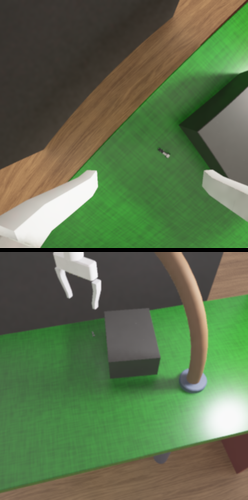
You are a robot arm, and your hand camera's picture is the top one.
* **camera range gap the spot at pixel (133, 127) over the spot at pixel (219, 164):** 10.0 cm
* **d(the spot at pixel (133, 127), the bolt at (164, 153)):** 7.0 cm
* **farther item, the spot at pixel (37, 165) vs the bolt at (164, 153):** the spot at pixel (37, 165)
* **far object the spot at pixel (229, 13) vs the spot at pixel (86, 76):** the spot at pixel (229, 13)
